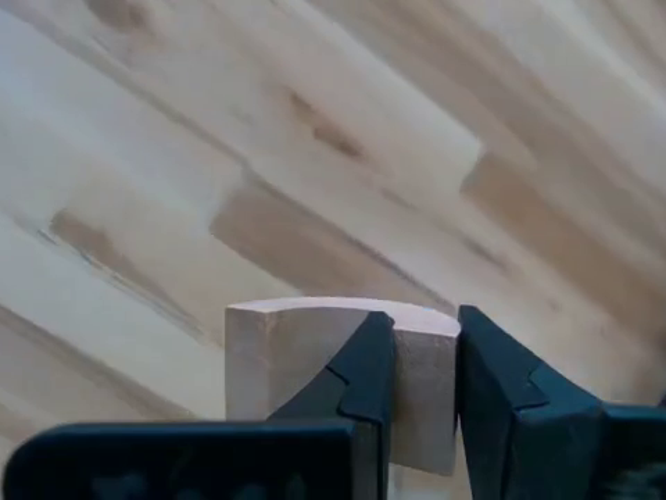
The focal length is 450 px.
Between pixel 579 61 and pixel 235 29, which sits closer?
pixel 235 29

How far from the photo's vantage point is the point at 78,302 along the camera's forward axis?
0.803 ft

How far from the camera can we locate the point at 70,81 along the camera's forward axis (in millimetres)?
236

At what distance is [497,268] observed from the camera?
10.48 inches

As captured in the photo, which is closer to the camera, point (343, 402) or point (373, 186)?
point (343, 402)

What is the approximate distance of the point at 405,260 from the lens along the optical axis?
0.260 m

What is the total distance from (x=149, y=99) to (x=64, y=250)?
0.089 m

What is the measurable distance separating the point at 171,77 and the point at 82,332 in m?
0.141

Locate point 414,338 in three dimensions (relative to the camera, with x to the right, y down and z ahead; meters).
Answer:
(0.016, 0.018, 0.089)

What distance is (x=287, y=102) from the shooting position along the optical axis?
0.247 meters

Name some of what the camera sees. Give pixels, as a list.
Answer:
- plain light wood block (297, 364)

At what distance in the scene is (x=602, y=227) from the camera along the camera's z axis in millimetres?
271

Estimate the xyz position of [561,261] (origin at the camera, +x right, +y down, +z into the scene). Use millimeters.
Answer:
(144, 7, 270)

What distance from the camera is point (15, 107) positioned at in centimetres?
23.4

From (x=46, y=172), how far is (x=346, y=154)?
0.153 m

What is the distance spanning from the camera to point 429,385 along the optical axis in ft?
0.288

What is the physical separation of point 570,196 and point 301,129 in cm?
17.0

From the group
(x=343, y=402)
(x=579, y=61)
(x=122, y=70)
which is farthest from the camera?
(x=579, y=61)
